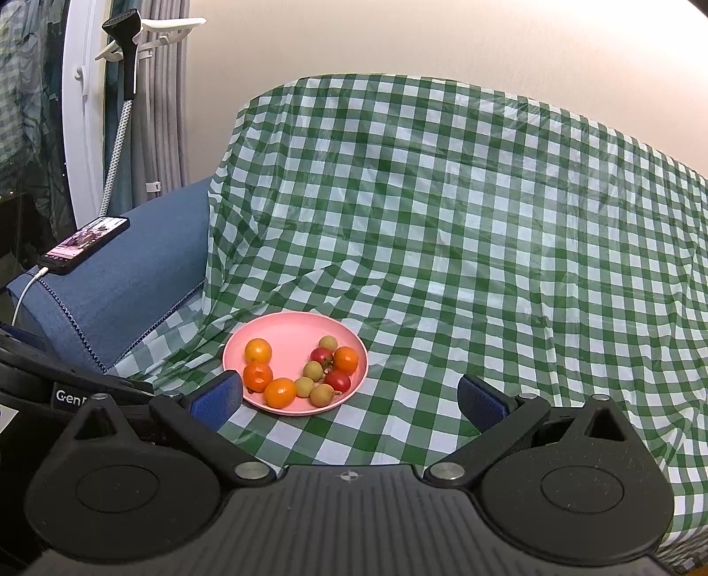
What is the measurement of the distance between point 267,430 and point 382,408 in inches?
5.77

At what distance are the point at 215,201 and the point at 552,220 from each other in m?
0.716

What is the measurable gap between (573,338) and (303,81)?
0.848 m

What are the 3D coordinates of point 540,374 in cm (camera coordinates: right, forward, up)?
(31.1, 47.2, -12.8)

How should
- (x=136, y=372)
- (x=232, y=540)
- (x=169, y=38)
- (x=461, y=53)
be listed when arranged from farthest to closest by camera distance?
(x=461, y=53) > (x=169, y=38) > (x=136, y=372) > (x=232, y=540)

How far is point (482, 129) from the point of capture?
2.145 ft

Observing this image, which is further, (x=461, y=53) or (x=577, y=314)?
(x=461, y=53)

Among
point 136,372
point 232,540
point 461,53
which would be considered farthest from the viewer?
point 461,53

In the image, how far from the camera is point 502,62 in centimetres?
64.8

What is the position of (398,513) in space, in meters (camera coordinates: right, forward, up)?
(0.008, 0.046, -0.036)

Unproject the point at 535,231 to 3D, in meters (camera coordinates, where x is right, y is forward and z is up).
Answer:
(0.409, 0.644, 0.143)

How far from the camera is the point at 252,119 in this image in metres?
0.703

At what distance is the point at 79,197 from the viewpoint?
2.733 feet

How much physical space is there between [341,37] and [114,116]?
0.711 metres

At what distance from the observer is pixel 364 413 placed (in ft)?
1.305

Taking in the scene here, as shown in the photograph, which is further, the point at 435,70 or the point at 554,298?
the point at 435,70

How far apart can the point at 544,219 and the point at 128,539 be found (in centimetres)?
79.9

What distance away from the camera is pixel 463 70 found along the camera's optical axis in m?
0.693

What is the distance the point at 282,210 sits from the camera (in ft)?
2.325

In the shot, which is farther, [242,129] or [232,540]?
[242,129]

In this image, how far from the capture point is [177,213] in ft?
1.671

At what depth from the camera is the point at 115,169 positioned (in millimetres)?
664

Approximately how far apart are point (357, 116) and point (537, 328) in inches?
23.77
